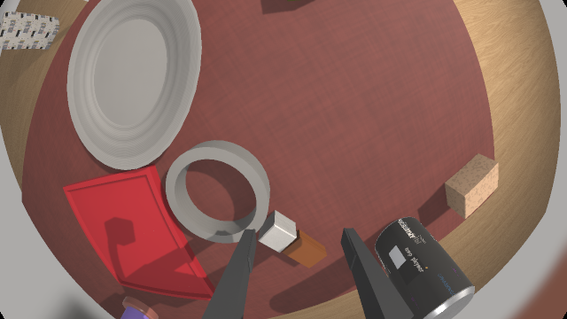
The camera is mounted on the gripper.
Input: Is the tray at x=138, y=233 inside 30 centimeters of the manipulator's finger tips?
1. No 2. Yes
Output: 2.
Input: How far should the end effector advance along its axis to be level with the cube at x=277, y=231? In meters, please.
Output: 0.021 meters
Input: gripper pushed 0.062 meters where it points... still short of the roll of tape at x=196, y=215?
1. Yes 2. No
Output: 2.
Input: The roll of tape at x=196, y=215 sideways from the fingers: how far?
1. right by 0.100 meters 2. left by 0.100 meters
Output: 2.
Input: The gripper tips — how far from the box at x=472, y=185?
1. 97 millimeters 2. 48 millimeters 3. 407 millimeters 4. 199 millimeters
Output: 4.
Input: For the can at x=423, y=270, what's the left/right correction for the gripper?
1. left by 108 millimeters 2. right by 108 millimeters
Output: 2.
